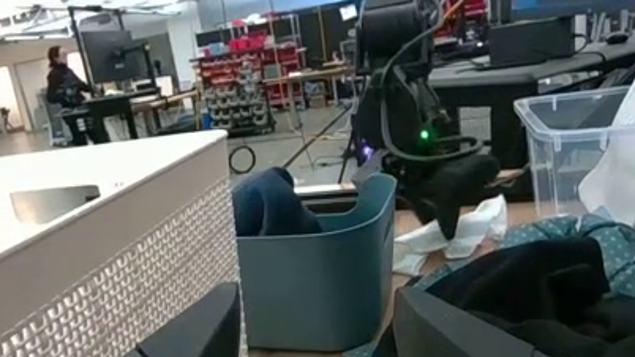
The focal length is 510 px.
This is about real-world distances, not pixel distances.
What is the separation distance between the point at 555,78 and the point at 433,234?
659 mm

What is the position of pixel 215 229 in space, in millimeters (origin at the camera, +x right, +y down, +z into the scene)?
(-57, 29, 282)

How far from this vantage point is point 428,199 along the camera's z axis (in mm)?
547

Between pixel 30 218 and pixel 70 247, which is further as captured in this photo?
pixel 30 218

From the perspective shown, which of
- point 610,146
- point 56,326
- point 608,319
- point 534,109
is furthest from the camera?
point 534,109

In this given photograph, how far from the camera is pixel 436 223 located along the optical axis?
0.550 m

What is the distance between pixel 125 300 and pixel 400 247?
405 millimetres

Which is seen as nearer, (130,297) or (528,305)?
(130,297)

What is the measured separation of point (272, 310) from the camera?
42.2 centimetres

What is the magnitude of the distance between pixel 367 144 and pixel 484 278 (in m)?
0.237

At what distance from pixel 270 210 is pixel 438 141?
0.199 meters

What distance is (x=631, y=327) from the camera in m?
0.290

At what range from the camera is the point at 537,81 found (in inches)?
40.28

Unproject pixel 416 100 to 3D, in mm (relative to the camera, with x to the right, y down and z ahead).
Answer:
(97, -77, 531)

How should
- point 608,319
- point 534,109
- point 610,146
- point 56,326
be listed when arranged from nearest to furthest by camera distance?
point 56,326 → point 608,319 → point 610,146 → point 534,109

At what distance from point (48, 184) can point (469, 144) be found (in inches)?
16.21

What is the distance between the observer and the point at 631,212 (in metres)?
0.519

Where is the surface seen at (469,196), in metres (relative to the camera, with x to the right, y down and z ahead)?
(0.155, 0.020, 0.540)

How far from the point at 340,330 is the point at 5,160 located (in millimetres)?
287

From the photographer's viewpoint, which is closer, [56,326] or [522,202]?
[56,326]

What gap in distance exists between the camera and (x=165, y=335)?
0.249 ft

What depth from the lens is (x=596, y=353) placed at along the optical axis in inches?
9.29

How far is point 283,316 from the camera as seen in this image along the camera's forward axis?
422 millimetres
